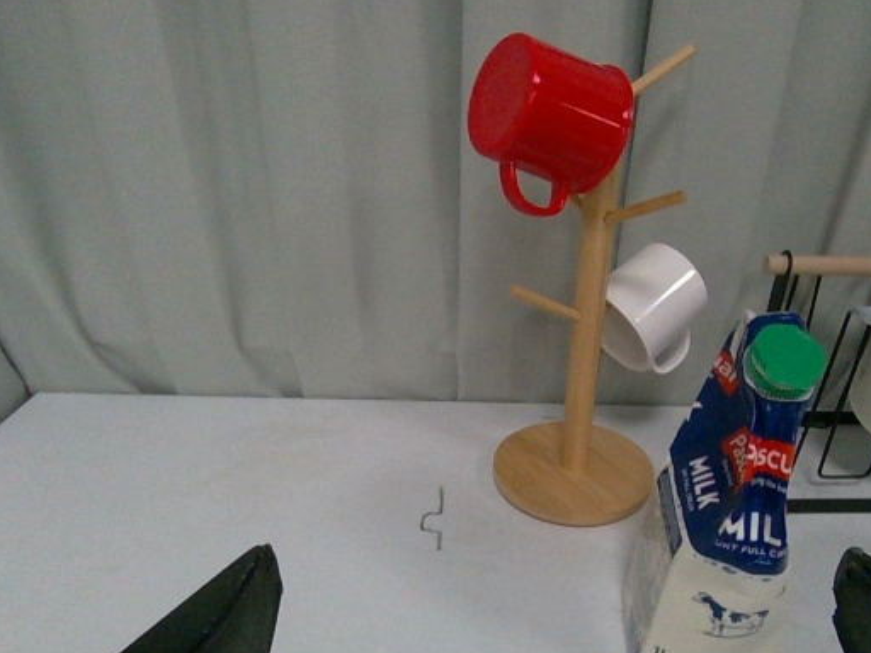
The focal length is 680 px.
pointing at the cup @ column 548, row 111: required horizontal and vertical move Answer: 2.5 cm right, 2.8 cm up
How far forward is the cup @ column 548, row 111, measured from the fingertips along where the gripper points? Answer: about 30.1 cm
